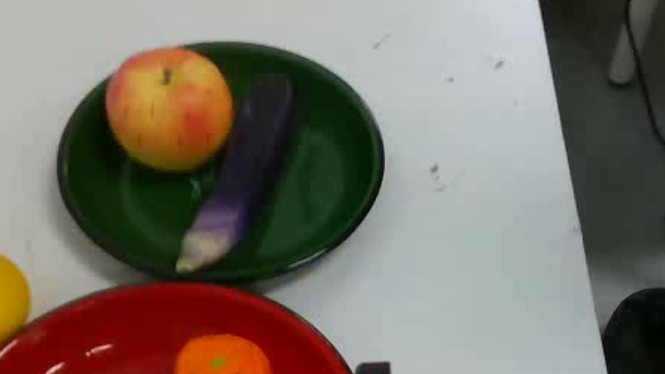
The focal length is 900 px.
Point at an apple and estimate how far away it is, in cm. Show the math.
Location: (166, 96)
Edge pixels: (107, 109), (232, 109)
Apparent size = 232 - 107 = 125 px
True size: about 8.2 cm
Distance = focal length * true size / apparent size = 900 * 8.2 / 125 = 59.0 cm
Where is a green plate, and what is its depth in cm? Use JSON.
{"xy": [134, 210], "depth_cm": 63.8}
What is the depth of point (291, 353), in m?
0.546
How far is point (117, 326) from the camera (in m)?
0.556
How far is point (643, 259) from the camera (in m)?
1.380
